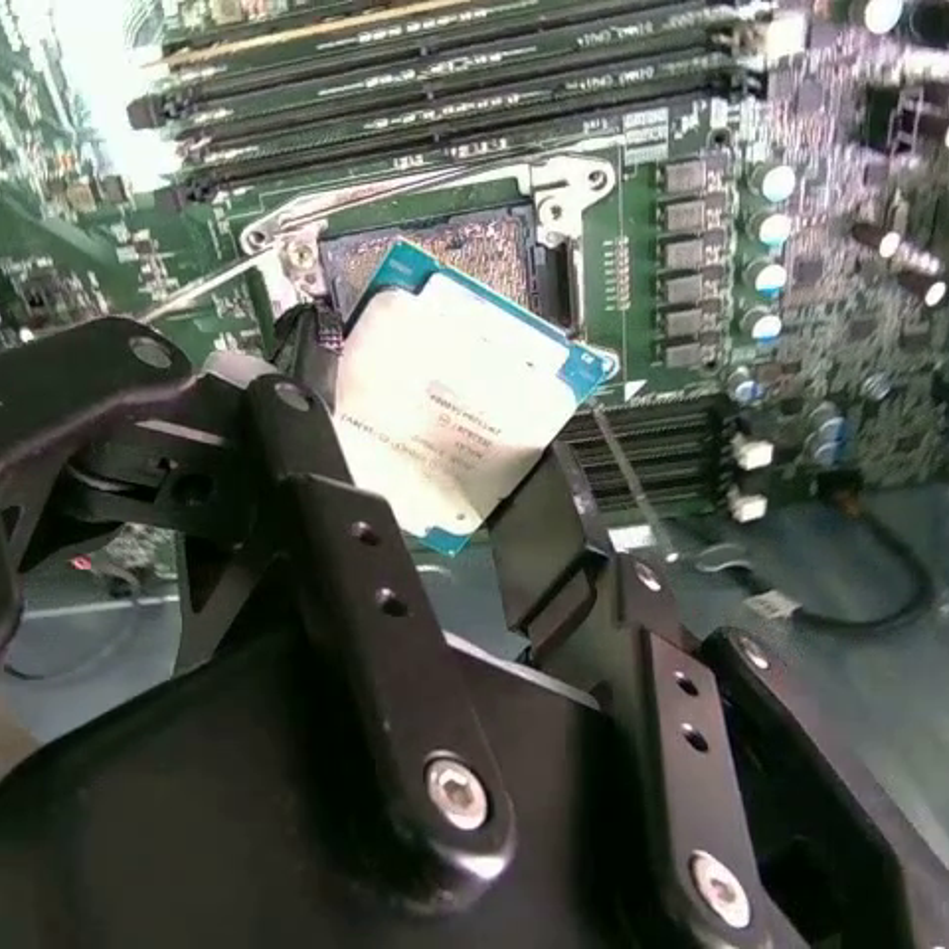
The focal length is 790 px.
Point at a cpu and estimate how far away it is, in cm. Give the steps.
Position in the image: (475, 386)
Edge pixels: (338, 349), (537, 460)
Size in pixels = sqrt((537 - 338)**2 + (460 - 349)**2) = 228 px
Actual size ~ 4.5 cm
Depth = focal length * actual size / size in pixels = 790 * 4.5 / 228 = 15.6 cm
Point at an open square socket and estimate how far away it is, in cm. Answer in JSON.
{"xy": [445, 242], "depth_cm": 21.7}
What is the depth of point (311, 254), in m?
0.217
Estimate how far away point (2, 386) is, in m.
0.087
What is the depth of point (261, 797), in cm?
6.4
